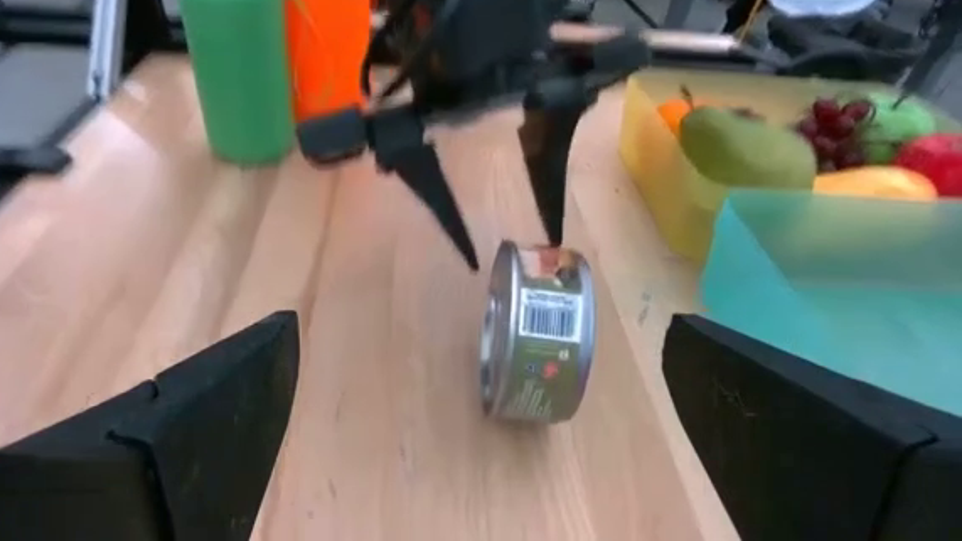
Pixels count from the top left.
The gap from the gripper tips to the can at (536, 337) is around 119 mm.
